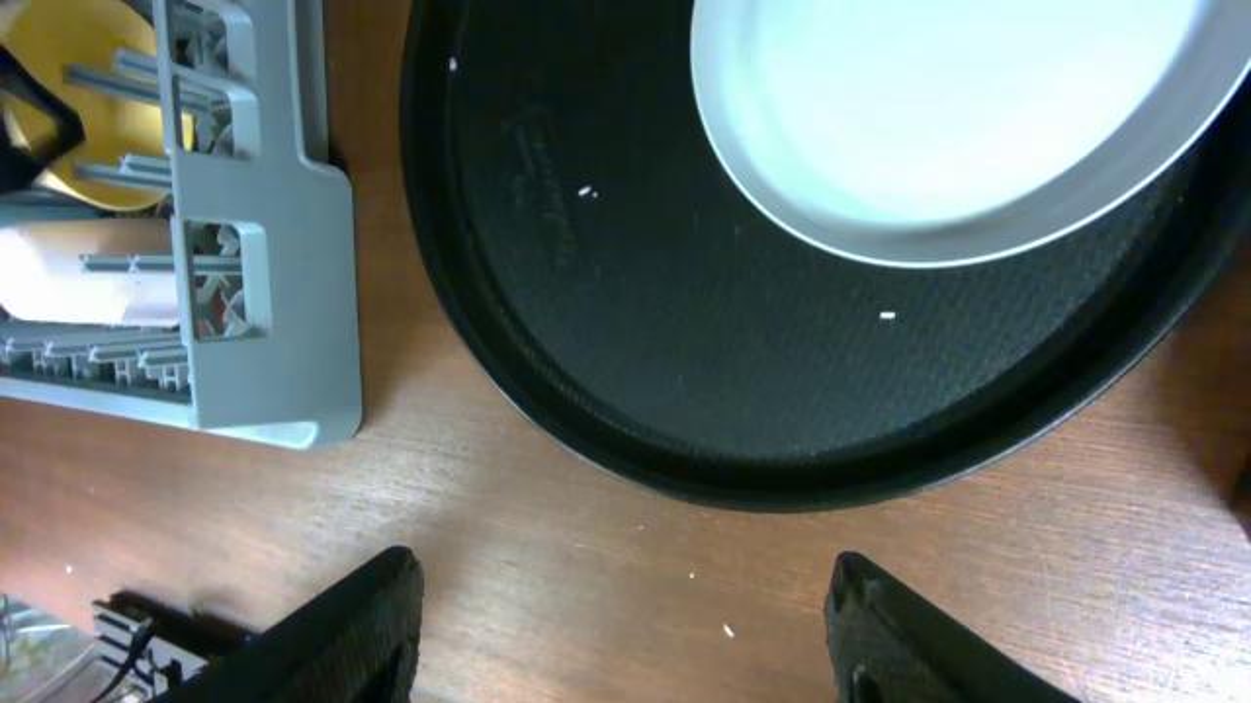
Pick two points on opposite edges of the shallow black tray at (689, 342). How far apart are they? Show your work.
Real span ≈ 33.4 cm
Opposite edges: (412, 205), (1168, 329)
Span in pixels = sqrt((1168 - 412)^2 + (329 - 205)^2) = 766 px
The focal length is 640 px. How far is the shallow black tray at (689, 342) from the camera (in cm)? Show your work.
Depth = focal length * real span / span in pixels = 640 * 33.4 / 766 = 27.9 cm
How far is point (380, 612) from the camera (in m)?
0.080
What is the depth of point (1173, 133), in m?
0.203
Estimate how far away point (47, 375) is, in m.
0.551
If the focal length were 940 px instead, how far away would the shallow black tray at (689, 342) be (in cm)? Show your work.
Depth = focal length * real span / span in pixels = 940 * 33.4 / 766 = 41.0 cm
